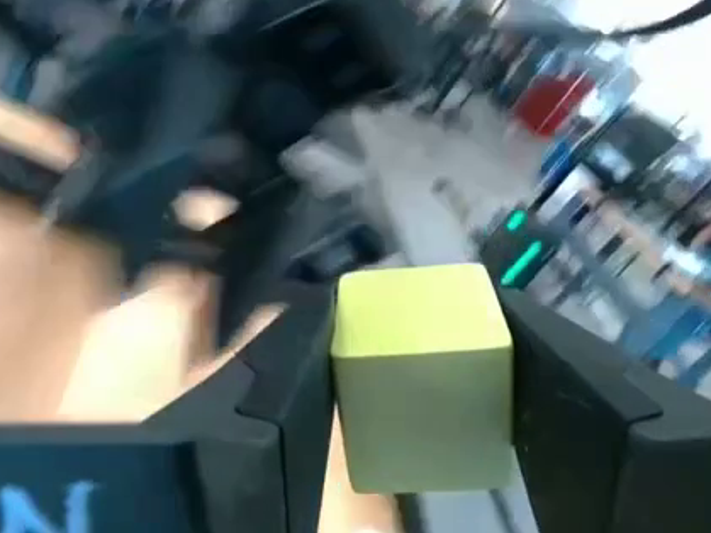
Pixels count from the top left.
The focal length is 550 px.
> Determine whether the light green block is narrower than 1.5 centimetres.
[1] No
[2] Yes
[1] No
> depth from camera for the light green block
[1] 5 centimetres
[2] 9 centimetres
[2] 9 centimetres
